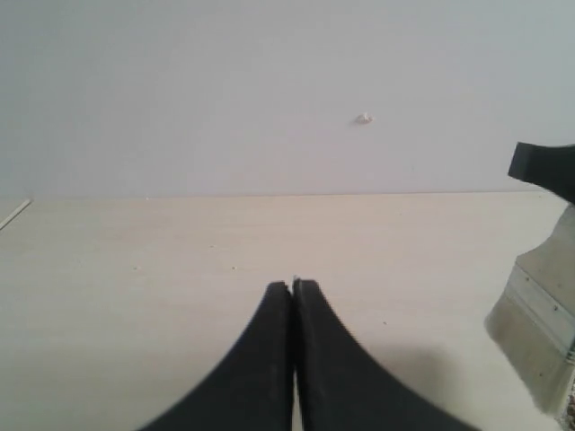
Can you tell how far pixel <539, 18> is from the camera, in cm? 58.1 cm
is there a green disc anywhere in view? no, there's no green disc here.
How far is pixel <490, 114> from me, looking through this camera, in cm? 65.1 cm
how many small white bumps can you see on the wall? just one
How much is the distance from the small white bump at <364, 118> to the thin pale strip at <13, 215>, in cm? 54.3 cm
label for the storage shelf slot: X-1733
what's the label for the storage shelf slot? the storage shelf slot is labelled X-1733.
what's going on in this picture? it shows a mostly bare, pale tabletop against a plain light wall, with a dark gripper poking in from the bottom and a beige and black object at the right edge.
